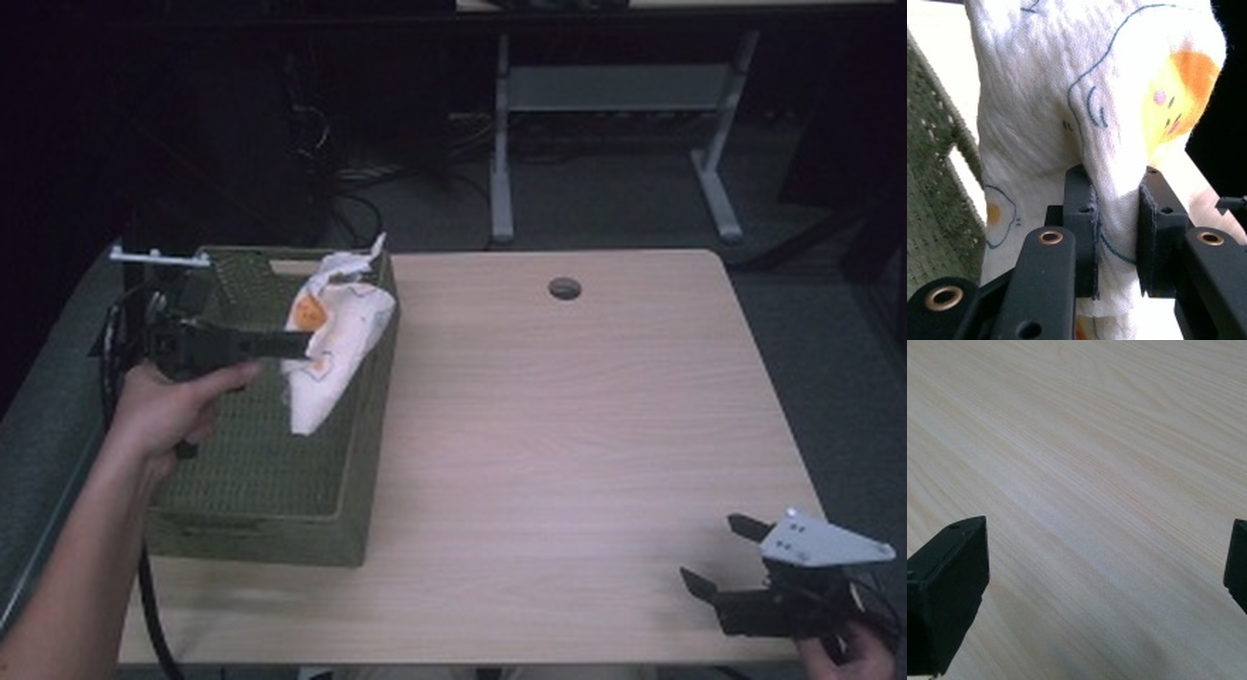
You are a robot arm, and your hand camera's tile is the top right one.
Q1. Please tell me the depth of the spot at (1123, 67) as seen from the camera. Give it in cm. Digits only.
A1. 8.6

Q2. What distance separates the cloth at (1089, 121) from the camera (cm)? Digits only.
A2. 8.9

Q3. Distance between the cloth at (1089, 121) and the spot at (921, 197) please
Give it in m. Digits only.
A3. 0.255

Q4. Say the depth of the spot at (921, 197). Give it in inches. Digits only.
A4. 11.5

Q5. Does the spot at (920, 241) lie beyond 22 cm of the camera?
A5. Yes.

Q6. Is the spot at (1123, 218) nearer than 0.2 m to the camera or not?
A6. Yes.

